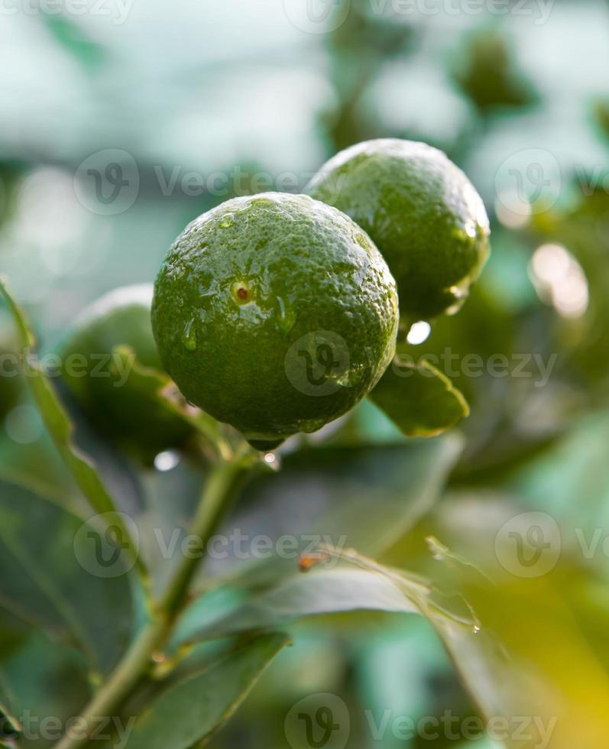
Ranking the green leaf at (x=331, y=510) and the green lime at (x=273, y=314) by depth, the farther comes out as the green leaf.
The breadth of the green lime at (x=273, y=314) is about 3.7 cm.
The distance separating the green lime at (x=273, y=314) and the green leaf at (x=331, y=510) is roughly 8.0 cm.
